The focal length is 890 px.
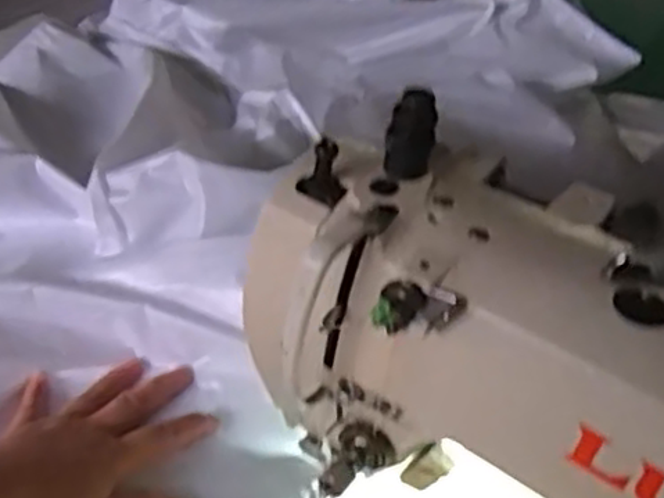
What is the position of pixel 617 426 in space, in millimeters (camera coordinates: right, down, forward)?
(97, 61, 312)

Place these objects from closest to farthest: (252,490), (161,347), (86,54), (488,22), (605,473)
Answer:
(605,473), (252,490), (161,347), (86,54), (488,22)

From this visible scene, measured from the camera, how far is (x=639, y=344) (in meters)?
0.321

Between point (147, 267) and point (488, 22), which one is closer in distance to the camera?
point (147, 267)

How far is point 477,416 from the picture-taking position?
0.354 metres

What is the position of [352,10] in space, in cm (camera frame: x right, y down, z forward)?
(2.8, -37.0, 146.6)

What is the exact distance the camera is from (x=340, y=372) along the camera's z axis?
37.8cm

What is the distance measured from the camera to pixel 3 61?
85.1cm

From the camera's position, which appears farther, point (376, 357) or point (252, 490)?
point (252, 490)

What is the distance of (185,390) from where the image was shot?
1.822 feet

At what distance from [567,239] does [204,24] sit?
108.0 centimetres

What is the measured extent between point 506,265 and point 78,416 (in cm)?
27.7

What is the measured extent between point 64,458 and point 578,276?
0.277 m

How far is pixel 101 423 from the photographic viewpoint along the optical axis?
497 mm

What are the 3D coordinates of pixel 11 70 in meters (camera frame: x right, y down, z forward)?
(-0.309, -0.172, 0.856)

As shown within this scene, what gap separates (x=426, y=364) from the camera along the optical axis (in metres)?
0.354

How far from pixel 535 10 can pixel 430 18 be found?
160 millimetres

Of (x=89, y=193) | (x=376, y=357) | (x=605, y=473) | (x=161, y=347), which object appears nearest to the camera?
(x=605, y=473)

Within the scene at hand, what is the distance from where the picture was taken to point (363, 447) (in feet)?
1.272

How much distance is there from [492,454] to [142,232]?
341mm

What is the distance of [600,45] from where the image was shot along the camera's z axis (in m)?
1.488

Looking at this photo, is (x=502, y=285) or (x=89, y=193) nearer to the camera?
(x=502, y=285)

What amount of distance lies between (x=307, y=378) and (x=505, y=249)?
0.320 ft
